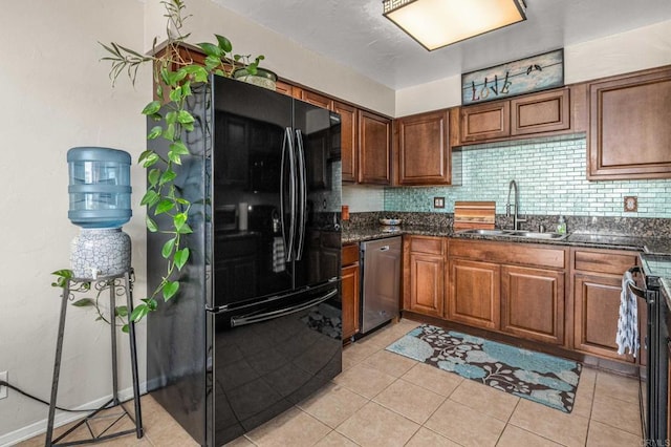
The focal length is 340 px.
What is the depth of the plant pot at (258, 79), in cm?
182.3
